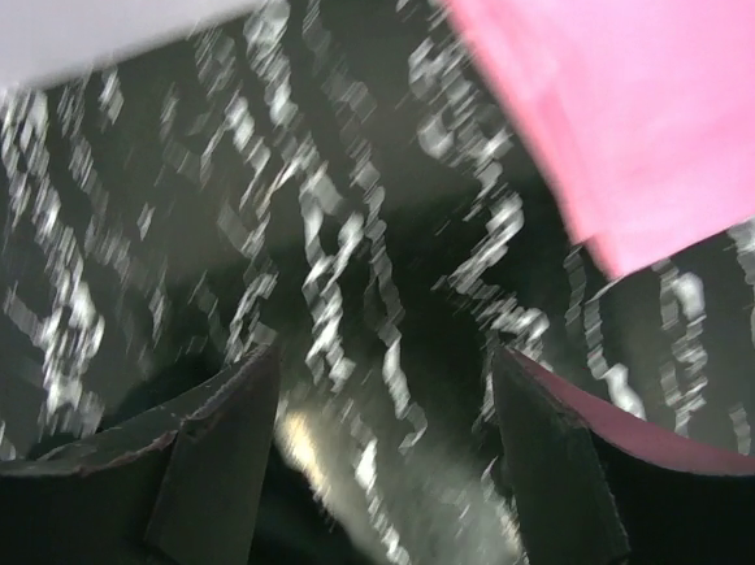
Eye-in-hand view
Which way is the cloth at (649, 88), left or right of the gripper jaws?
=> right
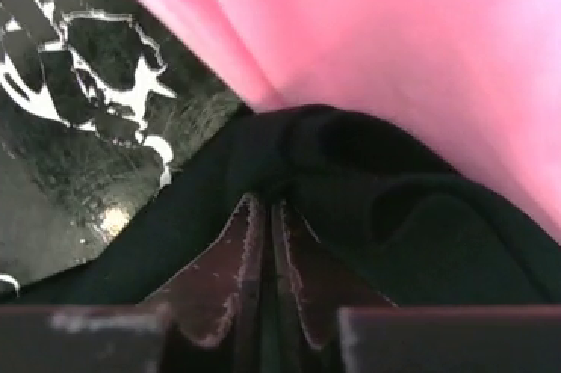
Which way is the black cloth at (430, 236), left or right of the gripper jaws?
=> right
